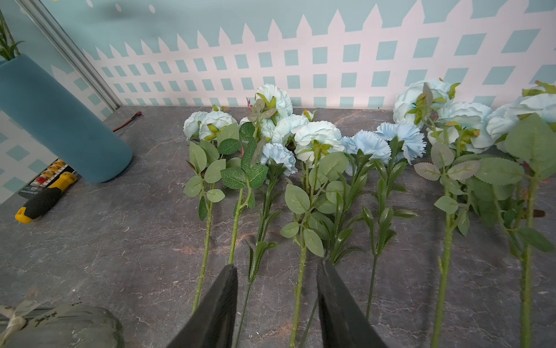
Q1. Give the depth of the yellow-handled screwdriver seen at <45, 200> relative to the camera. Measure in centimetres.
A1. 38.4 cm

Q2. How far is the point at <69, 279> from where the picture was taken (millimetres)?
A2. 289 mm

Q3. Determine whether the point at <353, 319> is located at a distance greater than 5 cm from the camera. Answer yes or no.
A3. Yes

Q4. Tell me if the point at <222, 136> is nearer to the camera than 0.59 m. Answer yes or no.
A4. Yes

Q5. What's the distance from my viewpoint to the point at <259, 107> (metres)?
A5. 0.353 m

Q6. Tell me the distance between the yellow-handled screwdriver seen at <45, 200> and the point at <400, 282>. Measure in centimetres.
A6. 61.8 cm

